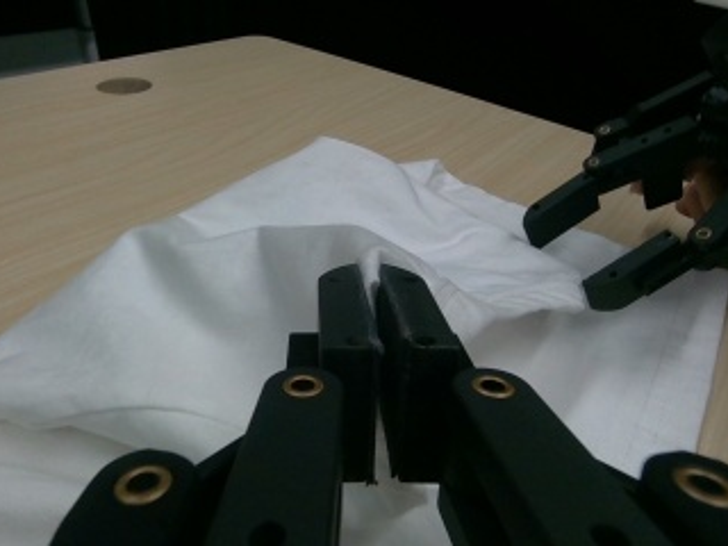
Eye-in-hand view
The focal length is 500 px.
1. Depth to the surface at (112, 103), please.
A. 16.0 in
B. 8.0 in
A
2. Of the two, the surface at (594, 431) and the surface at (19, 98), which one is farther back?
A. the surface at (594, 431)
B. the surface at (19, 98)
B
3. What's the depth of the surface at (160, 251) in this frame?
A. 19.0 in
B. 12.3 in
C. 8.0 in
D. 29.3 in
C
4. Give me the depth of the surface at (37, 164).
A. 17.9 in
B. 8.3 in
C. 12.2 in
D. 5.7 in
C
